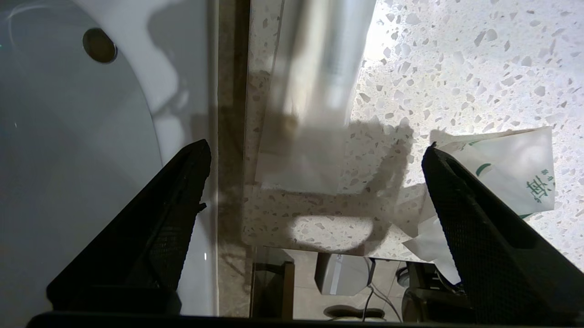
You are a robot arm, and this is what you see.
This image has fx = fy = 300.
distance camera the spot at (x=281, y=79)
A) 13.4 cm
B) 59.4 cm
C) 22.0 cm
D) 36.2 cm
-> A)
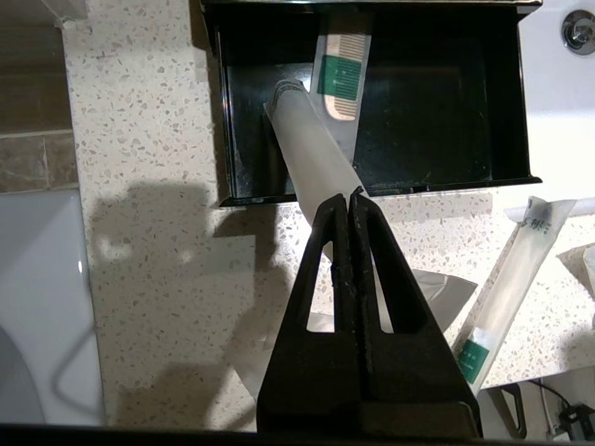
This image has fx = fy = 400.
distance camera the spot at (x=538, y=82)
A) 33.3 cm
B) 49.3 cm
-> B)
